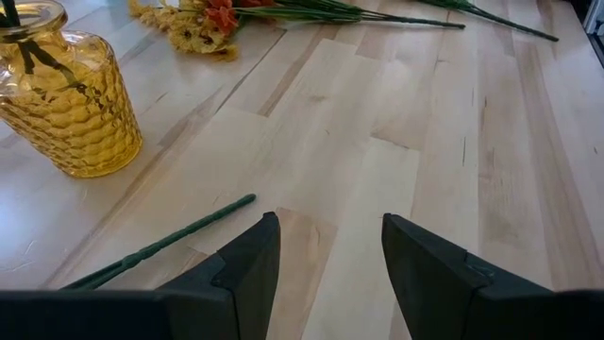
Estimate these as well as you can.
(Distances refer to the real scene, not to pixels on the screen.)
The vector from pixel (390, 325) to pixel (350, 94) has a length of twenty centimetres.
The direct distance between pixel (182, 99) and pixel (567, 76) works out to forty-one centimetres.
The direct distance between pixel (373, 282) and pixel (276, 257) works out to ten centimetres.
